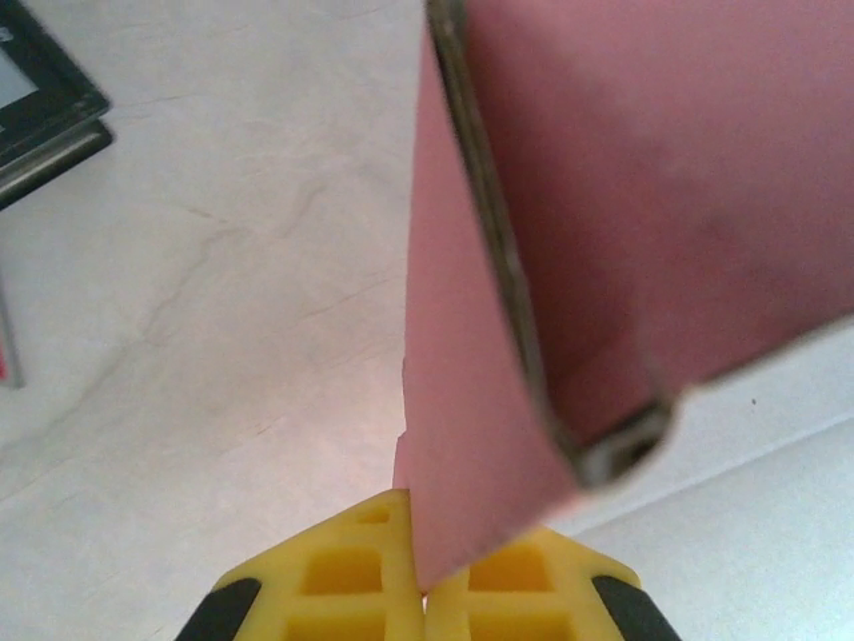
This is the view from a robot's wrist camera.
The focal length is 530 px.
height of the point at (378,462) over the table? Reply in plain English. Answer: It's 0.0 in up.
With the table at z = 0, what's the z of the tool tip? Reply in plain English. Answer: The tips are 7.8 in up.
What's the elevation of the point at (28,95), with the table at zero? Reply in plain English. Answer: It's 1.6 in up.
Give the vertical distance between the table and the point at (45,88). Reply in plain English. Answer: It's 1.6 in up.
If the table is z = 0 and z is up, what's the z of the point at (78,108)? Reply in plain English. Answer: Its height is 1.6 in.
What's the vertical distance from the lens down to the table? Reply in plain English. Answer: The camera is at 11.1 in.
